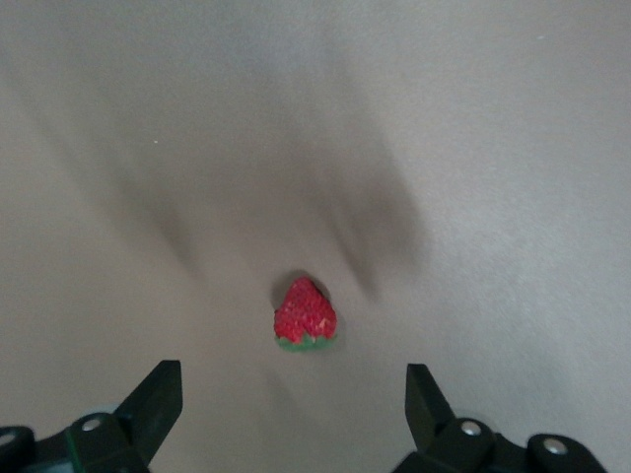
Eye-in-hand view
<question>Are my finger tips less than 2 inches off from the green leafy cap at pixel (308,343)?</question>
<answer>Yes</answer>
